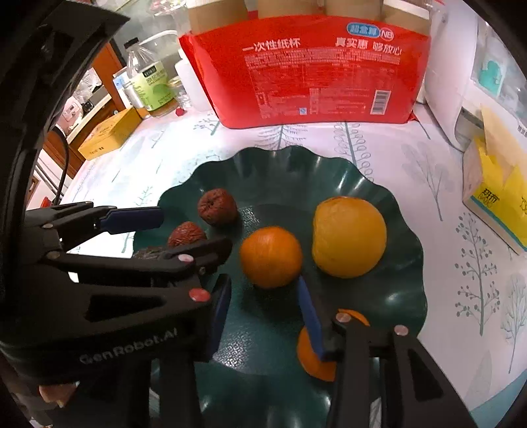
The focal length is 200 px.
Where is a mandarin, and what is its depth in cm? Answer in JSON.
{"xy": [270, 257], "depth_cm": 11.1}
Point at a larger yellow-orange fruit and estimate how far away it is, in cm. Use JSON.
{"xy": [349, 237], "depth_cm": 10.6}
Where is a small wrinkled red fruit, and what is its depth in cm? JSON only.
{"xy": [186, 233], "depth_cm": 14.5}
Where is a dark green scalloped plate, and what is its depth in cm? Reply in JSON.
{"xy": [280, 154], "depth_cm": 17.7}
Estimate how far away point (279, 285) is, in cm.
12.2
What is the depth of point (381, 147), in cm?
19.4
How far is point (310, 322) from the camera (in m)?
0.09
